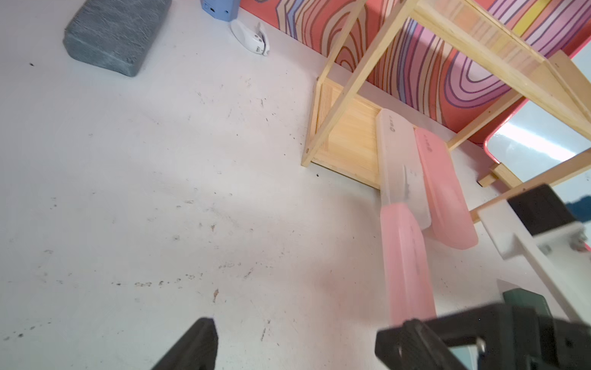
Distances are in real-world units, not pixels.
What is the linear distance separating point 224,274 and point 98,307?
9.6cm

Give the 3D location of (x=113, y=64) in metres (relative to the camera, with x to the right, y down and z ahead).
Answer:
(-0.205, -0.127, 0.307)

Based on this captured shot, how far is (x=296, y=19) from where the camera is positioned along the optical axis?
528 mm

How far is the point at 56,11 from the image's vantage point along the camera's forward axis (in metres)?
0.333

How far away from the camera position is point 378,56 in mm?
233

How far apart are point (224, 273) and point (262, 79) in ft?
0.961

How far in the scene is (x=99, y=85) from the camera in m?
0.305

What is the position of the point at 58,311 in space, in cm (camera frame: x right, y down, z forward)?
(-17.5, 8.8, 20.0)

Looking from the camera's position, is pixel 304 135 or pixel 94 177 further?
pixel 304 135

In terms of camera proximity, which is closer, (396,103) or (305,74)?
(305,74)

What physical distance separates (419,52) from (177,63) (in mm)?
470

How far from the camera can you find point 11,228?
214 millimetres

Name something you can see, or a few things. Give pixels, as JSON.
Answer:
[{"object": "frosted clear pencil case", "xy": [400, 153]}]

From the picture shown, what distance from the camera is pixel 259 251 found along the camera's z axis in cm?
27.8

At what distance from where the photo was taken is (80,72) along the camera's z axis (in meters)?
0.304

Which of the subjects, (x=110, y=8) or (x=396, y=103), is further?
(x=396, y=103)

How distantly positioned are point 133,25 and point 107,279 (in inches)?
11.14

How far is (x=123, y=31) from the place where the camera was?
0.320 meters
